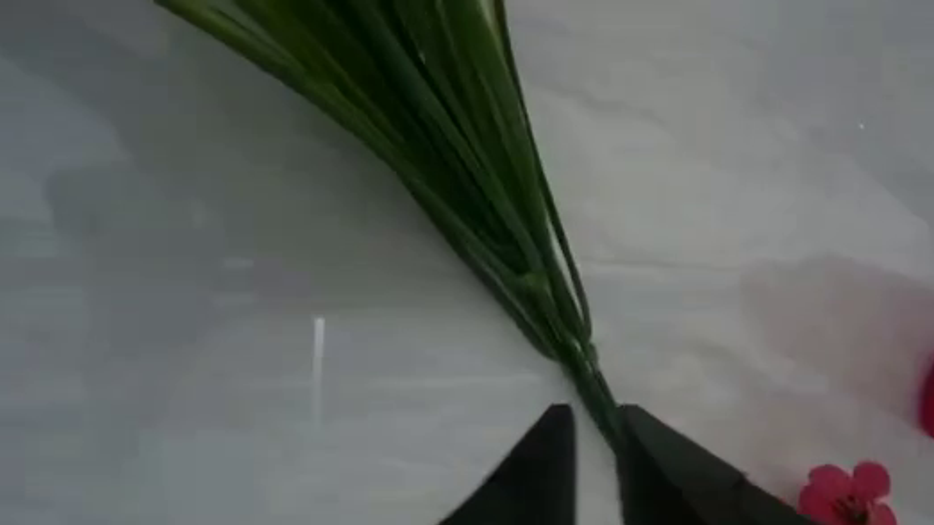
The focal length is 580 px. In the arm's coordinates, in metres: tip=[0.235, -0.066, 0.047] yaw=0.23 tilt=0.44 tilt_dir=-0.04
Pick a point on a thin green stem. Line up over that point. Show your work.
Thin green stem: pixel (584, 365)
Going straight down, the gripper lands at: (502, 321)
Offset right in the picture ≈ 0.020 m
Offset up in the picture ≈ -0.013 m
Picture right, in the arm's axes = (cos(yaw), sin(yaw)) = (cos(0.23), sin(0.23)) = (0.974, 0.228)
Picture up, in the arm's axes = (-sin(yaw), cos(yaw)) = (-0.228, 0.974)
Move = offset right × picture right + offset up × picture up = 0.020 × (0.974, 0.228) + (-0.013) × (-0.228, 0.974) = (0.022, -0.008) m
Target = tip + move = (0.235, -0.066) + (0.022, -0.008) = (0.257, -0.074) m
Length of the move = √(0.022² + (-0.008)²) = 0.023 m
Lined up already (within 0.02 m)? 0.023 ≥ 0.02, so no
